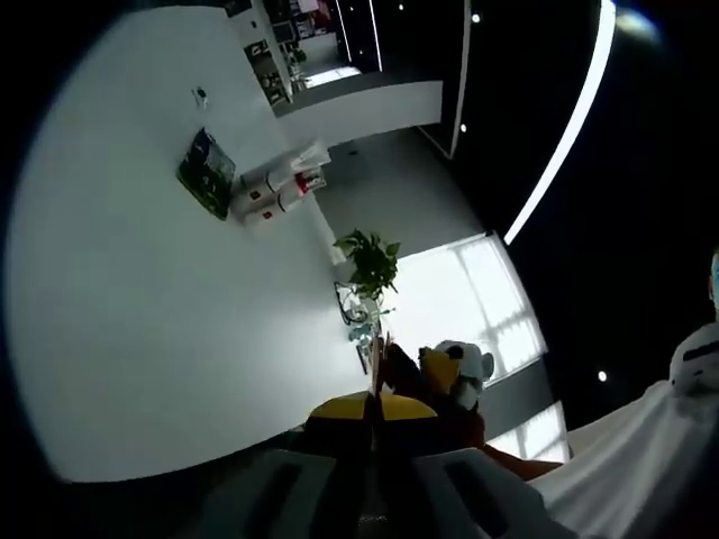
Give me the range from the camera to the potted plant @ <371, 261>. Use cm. The depth is 122.6 cm.
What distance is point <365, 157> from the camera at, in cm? Roughly 326.0 cm.
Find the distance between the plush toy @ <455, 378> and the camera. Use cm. The plush toy @ <455, 378> sits about 23.9 cm away.
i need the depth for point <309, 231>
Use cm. 93.8 cm.
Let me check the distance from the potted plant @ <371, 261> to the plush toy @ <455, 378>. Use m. Best guess: 1.016 m.
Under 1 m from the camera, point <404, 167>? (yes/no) no
